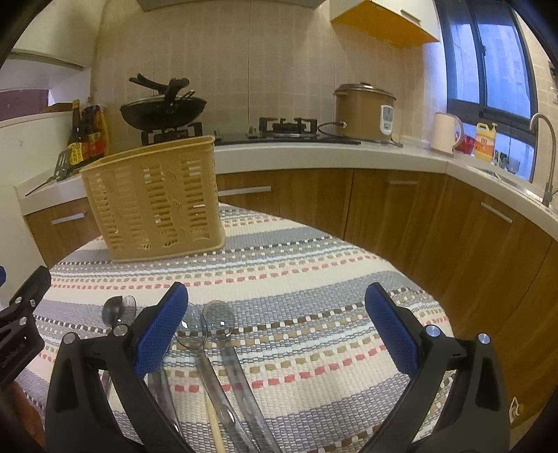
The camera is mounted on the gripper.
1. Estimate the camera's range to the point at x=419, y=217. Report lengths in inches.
Roughly 27.8 inches
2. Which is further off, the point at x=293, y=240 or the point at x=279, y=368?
The point at x=293, y=240
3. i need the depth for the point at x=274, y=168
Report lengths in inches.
Roughly 18.1 inches
